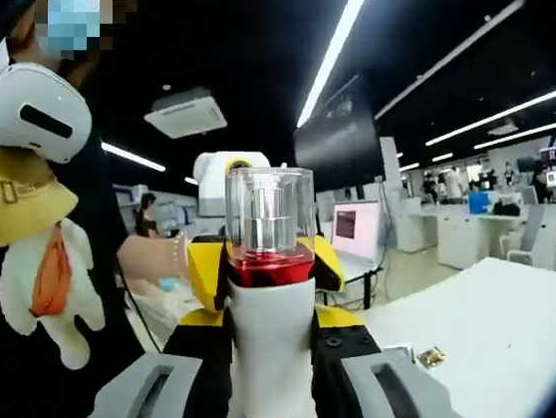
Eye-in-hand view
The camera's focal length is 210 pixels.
In camera coordinates, the spot at pixel (441, 115) has a depth of 10.4 feet.
The spot at pixel (240, 59) has a depth from the camera of 6.0 feet.
Straight-line distance, the spot at pixel (251, 280) to the spot at pixel (205, 122): 10.0 feet.
The distance between the lens and the spot at pixel (445, 147) is 13.9 feet.
The range from the camera to the spot at pixel (205, 122) is 8.8 feet.
The straight-line distance between the spot at pixel (445, 147) and the spot at pixel (441, 115) is 5.0 feet.
